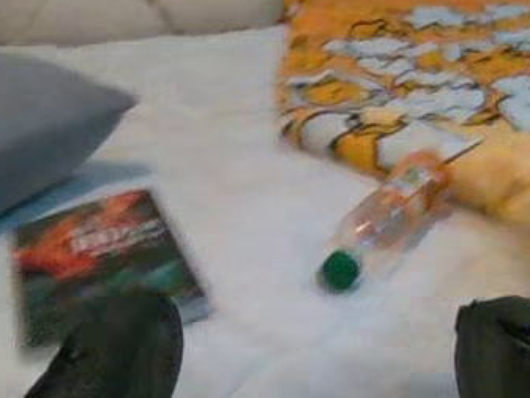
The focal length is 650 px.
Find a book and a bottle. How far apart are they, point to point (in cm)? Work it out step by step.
Book: pixel (106, 247), depth ≈ 55.9 cm
Bottle: pixel (387, 220), depth ≈ 54.6 cm
Difference in the image plane ≈ 24.1 cm
Depth difference = 55.9 − 54.6 = 1.3 cm
Total distance = √(difference in the image plane² + depth difference²) = √(24.1² + 1.3²) = 24.1 cm
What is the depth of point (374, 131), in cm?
69.5
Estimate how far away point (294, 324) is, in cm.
47.7
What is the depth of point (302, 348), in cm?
45.9
